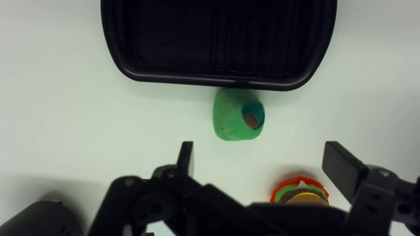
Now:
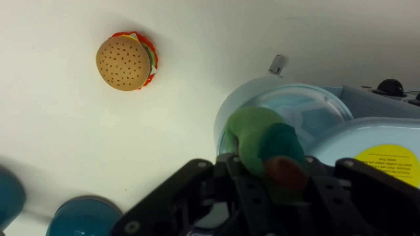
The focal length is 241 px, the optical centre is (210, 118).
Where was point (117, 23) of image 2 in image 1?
[276, 171]
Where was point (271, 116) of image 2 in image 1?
moved
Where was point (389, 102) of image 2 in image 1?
out of view
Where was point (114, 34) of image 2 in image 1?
[279, 185]
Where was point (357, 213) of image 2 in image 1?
on the gripper
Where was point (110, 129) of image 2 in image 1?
out of view
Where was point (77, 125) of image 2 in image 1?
out of view
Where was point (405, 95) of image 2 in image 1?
out of view
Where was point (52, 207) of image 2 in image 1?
out of view
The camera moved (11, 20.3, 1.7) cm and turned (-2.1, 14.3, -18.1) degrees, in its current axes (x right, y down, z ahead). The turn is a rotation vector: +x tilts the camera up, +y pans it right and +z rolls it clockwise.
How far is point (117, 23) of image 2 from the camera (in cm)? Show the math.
Match in image 1: (276, 171)
Lens distortion: small
With the camera's turn undone = (276, 171) rotated by (2.1, -14.3, 18.1) degrees = (197, 169)
Parallax in y = 169 - 23 = 146 px
Pixels from centre = 169 - 118 = 51 px
Depth = (focal length · move down - pixels from centre · move ahead) / parallax = (241 · 20.3 - 51 · 1.7) / 146 = (4892.3 - 86.7) / 146 = 4805.6 / 146 = 32.9 cm
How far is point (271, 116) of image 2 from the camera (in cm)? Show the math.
Match in image 1: it moved, so can't triangulate
Depth by eye ≈ 14.8 cm
